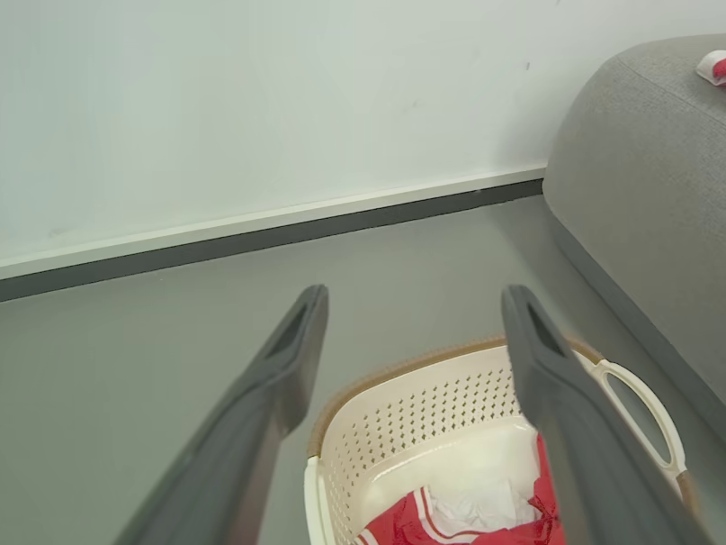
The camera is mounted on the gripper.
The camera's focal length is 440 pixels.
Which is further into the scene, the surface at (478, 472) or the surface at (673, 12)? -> surface at (673, 12)
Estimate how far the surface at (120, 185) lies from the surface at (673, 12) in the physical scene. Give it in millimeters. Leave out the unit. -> 872
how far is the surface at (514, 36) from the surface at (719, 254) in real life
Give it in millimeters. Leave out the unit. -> 410
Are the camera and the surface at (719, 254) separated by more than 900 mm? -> No.
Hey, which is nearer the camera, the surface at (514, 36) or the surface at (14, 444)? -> surface at (14, 444)
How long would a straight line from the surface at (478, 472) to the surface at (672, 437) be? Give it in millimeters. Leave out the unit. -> 215
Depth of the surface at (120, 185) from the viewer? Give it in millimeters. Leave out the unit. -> 601
